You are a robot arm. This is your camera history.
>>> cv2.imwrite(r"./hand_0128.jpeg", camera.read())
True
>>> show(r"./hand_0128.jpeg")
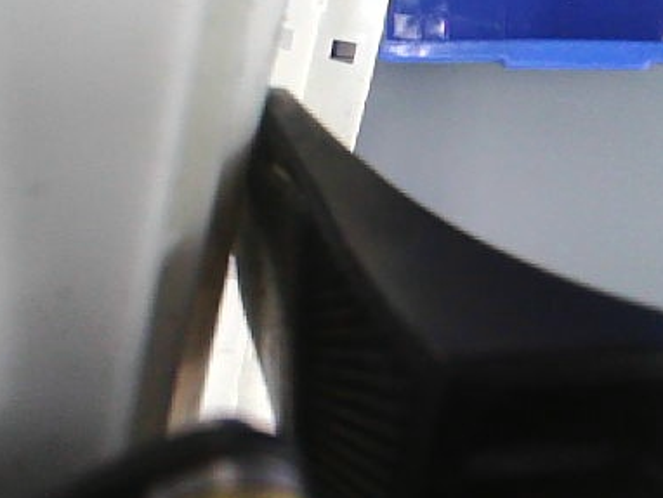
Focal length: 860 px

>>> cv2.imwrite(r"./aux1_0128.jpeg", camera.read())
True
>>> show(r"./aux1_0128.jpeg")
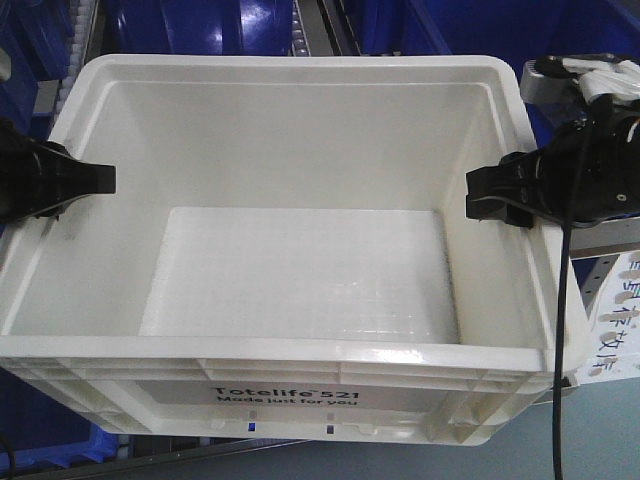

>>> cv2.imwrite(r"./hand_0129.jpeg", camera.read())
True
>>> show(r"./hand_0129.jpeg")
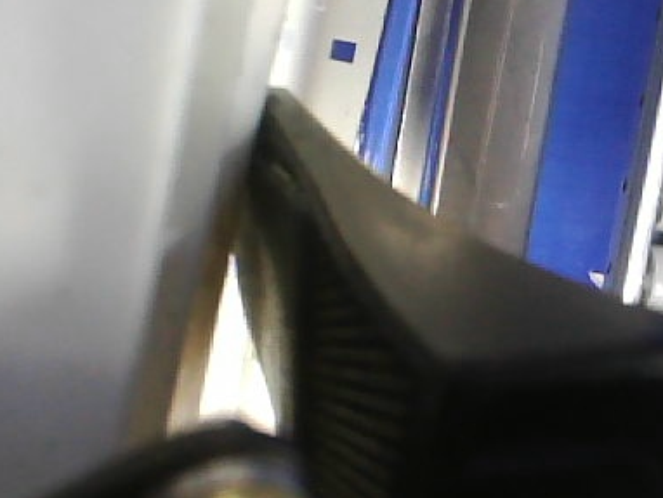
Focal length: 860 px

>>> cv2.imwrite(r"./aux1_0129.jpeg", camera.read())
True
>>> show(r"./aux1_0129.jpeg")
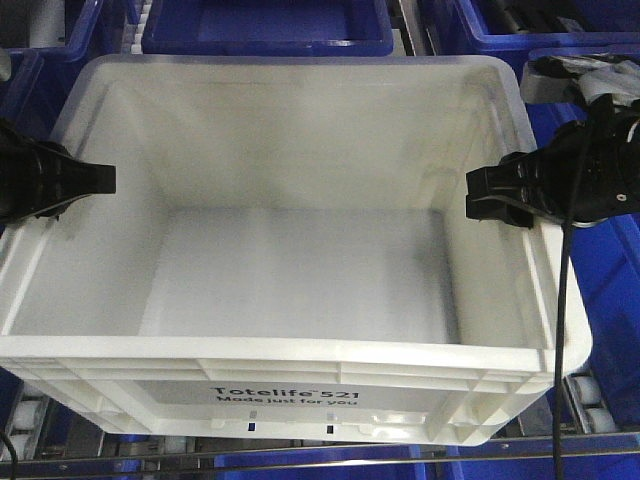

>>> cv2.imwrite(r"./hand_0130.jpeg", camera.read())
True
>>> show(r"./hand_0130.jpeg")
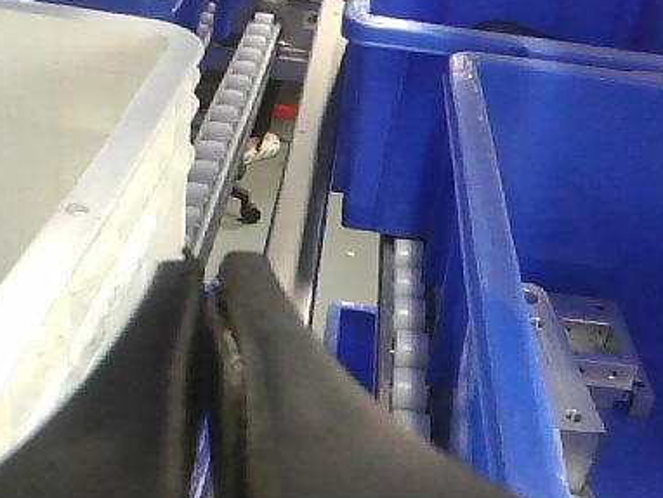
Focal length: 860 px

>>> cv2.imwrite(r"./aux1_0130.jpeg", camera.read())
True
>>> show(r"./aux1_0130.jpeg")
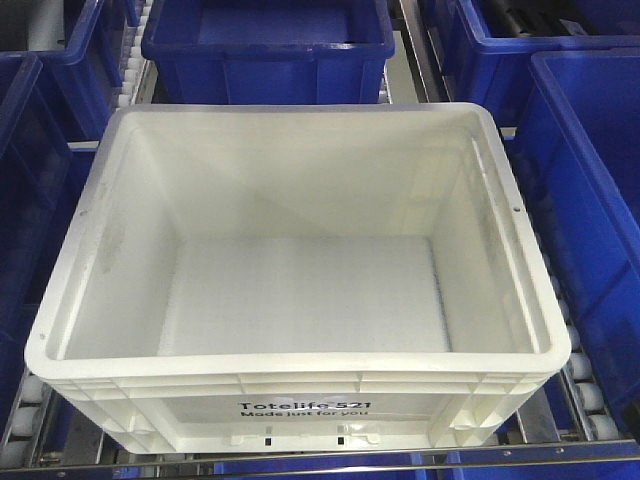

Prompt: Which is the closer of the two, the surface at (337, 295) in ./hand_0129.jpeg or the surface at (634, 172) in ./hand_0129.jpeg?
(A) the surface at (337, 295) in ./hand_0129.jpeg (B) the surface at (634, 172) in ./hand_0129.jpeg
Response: (A) the surface at (337, 295) in ./hand_0129.jpeg

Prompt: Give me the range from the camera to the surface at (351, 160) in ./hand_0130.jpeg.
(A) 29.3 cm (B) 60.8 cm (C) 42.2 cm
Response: (B) 60.8 cm

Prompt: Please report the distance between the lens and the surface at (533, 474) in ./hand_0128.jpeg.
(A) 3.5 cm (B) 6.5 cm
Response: (B) 6.5 cm

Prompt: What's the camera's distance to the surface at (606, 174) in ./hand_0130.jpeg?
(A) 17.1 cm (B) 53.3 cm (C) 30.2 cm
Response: (B) 53.3 cm

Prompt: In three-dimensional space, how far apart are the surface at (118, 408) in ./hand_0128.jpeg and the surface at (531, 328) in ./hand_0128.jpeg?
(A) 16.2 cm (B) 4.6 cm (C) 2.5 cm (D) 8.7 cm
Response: (B) 4.6 cm

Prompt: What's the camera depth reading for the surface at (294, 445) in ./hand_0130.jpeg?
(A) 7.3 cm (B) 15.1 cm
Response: (A) 7.3 cm

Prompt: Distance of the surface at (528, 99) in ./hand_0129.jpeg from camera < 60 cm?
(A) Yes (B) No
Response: (A) Yes

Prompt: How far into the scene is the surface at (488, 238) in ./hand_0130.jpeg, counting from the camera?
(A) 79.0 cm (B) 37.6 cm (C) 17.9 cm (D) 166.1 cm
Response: (B) 37.6 cm

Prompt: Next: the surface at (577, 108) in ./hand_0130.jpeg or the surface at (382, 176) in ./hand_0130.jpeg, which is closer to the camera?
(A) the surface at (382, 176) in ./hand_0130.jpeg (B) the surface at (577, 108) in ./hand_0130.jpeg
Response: (B) the surface at (577, 108) in ./hand_0130.jpeg

